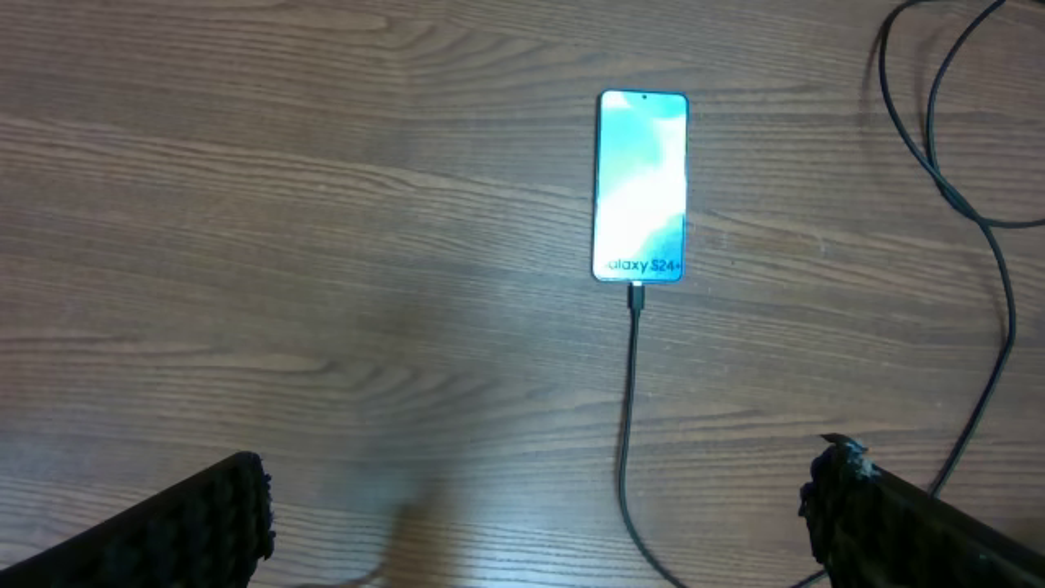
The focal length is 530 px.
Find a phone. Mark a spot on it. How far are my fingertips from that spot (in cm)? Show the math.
Where the fingertips would meet: pixel (518, 482), depth ≈ 9.5 cm
Phone: pixel (644, 116), depth ≈ 43.7 cm
Forward = object depth − fingertip depth = 43.7 − 9.5 = 34.2 cm
Right of the fingertips ≈ 10.0 cm
Down from the fingertips ≈ -18.1 cm
Total distance = √(forward² + right² + down²) = √(34.2² + 10.0² + (-18.1)²) = 40.0 cm
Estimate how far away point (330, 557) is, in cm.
43.1
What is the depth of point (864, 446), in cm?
45.9
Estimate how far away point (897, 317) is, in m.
0.461
